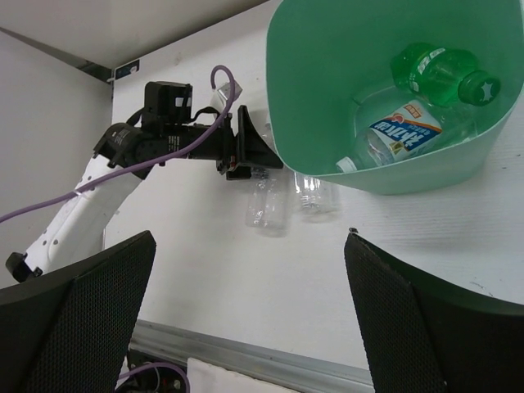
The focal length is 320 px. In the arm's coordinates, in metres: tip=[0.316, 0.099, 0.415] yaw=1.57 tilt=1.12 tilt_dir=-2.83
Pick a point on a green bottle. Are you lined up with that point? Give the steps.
Green bottle: pixel (446, 77)
Going straight down, the gripper lands at: (402, 244)
Error right in the image: about 0.079 m
Error up in the image: about 0.179 m
Image right, in the arm's axes = (cos(yaw), sin(yaw)) = (cos(1.57), sin(1.57)) = (0.001, 1.000)
Image up, in the arm's axes = (-sin(yaw), cos(yaw)) = (-1.000, 0.001)
Move = error right * image right + error up * image up = 0.079 * (0.001, 1.000) + 0.179 * (-1.000, 0.001) = (-0.179, 0.079) m
New position = tip + move = (0.316, 0.099) + (-0.179, 0.079) = (0.137, 0.178) m
Distance to move = sqrt((-0.179)^2 + 0.079^2) = 0.196 m
Lined up (within 0.02 m)? 0.196 >= 0.02, so no
